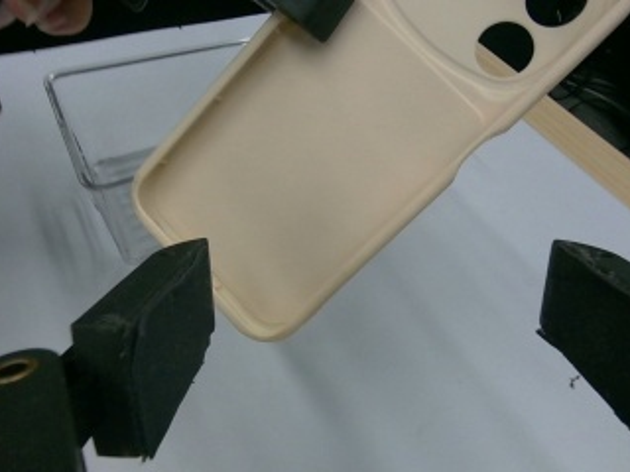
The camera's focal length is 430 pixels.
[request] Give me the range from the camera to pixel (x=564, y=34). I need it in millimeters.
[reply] 121 millimeters
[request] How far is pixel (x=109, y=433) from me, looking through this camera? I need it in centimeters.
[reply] 6.7 centimeters
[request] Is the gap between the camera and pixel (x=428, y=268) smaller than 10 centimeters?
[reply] nope
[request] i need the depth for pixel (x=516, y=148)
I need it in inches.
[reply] 14.9 inches
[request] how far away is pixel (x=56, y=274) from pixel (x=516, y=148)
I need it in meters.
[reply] 0.371 meters
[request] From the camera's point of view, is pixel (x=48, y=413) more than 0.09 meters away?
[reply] nope
